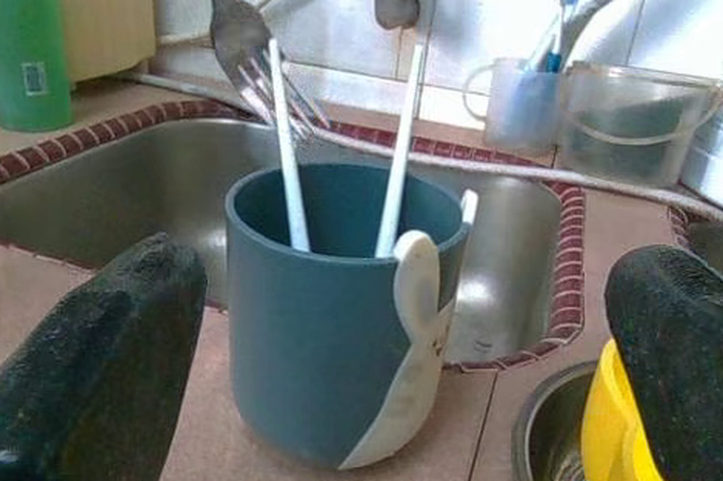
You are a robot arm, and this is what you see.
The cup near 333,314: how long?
11.4cm
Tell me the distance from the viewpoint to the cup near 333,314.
18.6cm
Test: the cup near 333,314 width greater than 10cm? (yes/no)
No
